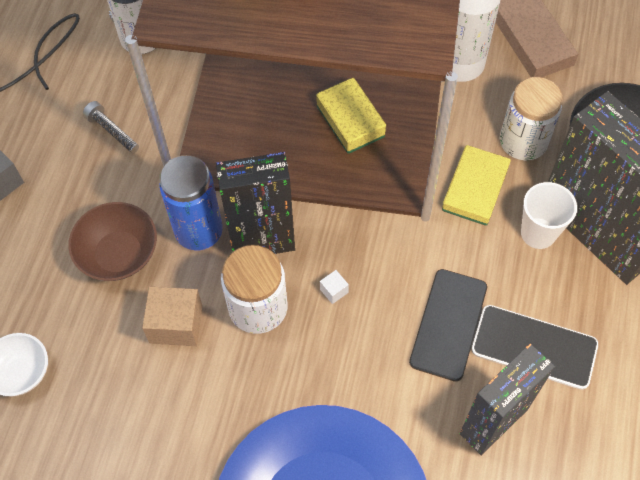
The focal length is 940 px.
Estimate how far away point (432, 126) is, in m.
1.362
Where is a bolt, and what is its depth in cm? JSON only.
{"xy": [99, 117], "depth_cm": 136.3}
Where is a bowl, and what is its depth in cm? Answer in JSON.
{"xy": [21, 363], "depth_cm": 121.0}
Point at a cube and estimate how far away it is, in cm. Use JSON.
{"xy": [334, 286], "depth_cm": 122.9}
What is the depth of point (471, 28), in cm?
130.2
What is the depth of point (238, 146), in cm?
135.0
